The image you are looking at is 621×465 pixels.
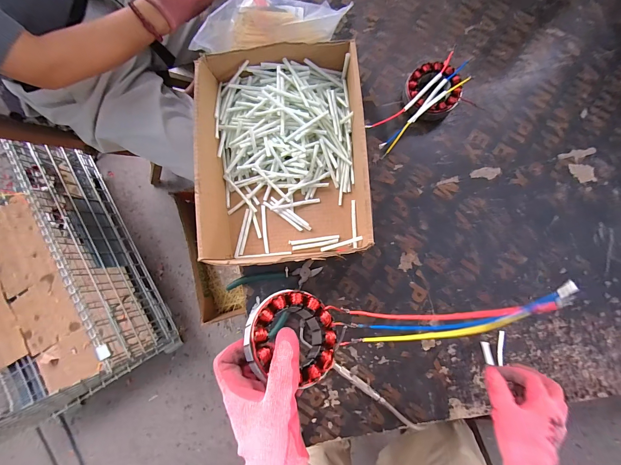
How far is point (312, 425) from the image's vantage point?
1.449 ft

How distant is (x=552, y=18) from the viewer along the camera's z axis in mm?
489

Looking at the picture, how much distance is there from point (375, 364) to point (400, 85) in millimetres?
467

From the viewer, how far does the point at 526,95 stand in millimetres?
479

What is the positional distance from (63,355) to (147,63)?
958mm

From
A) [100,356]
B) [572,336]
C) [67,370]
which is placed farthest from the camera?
[67,370]

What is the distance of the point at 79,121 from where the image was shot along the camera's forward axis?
656 mm

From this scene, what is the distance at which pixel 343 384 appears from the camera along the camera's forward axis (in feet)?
1.458

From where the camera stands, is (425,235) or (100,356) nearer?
(425,235)

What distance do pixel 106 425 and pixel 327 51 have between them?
1408 millimetres

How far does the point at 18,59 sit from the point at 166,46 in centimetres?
32.6

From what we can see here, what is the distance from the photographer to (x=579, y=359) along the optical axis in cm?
42.2

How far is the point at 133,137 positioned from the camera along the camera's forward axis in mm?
675

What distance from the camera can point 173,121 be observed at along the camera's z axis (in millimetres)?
644

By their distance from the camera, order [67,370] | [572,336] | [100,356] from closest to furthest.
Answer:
[572,336], [100,356], [67,370]

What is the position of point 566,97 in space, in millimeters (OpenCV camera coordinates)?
(424, -224, 470)

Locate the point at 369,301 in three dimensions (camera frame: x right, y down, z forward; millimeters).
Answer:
(95, 111, 456)

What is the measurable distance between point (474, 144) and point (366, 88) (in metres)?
0.209

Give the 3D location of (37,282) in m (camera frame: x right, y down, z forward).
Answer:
(-0.950, 0.175, 0.991)

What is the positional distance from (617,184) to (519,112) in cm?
18.5

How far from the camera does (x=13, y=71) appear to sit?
0.444 m

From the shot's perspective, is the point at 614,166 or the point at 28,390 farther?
the point at 28,390

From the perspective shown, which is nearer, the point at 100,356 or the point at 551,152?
the point at 551,152
